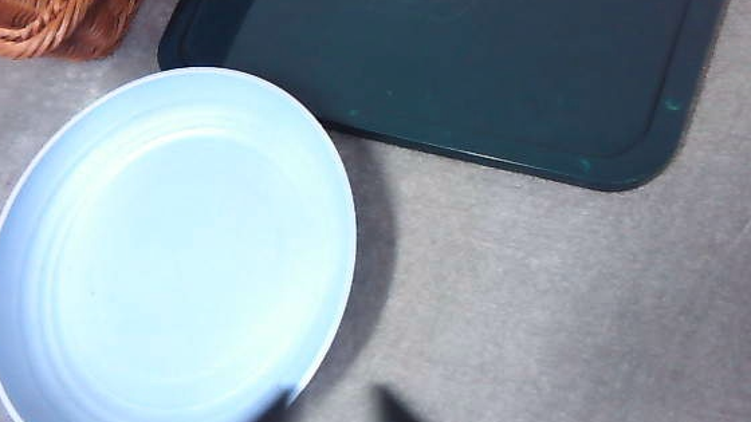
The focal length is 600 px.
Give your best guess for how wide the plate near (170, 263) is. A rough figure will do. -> 20 centimeters
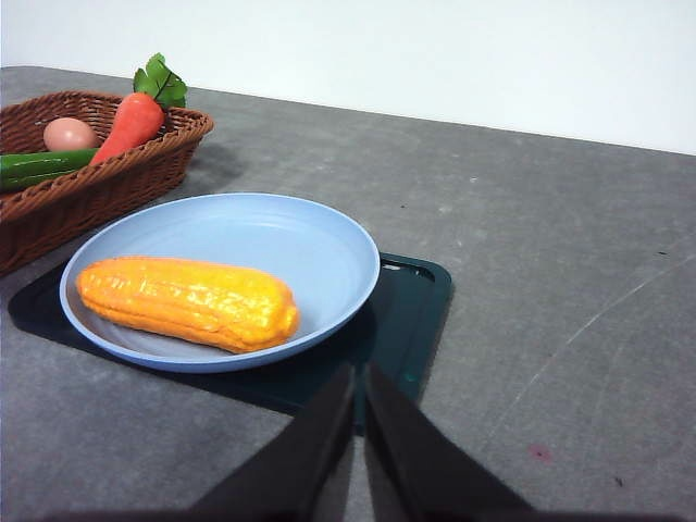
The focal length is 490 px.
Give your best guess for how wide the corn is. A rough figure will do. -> 4 centimeters
